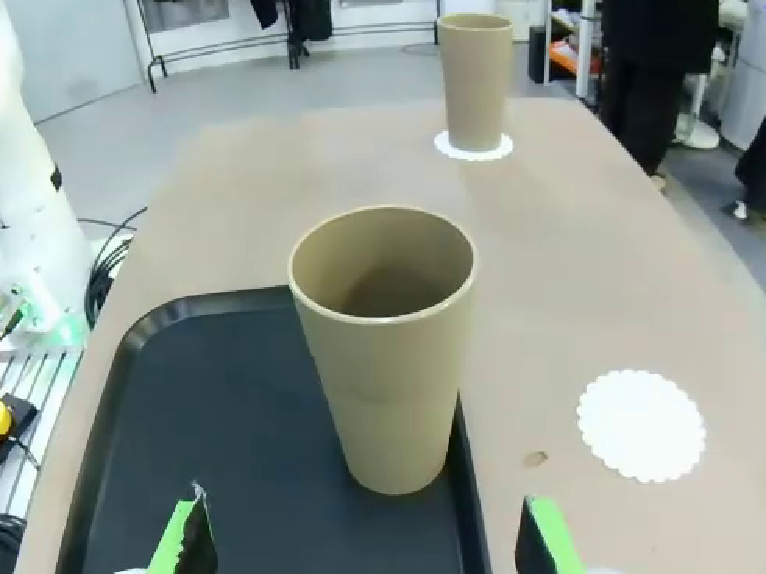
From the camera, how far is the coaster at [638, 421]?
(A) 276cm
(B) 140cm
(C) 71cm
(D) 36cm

(D) 36cm

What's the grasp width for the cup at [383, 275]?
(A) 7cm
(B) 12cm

(A) 7cm

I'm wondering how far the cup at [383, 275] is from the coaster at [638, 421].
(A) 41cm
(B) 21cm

(B) 21cm

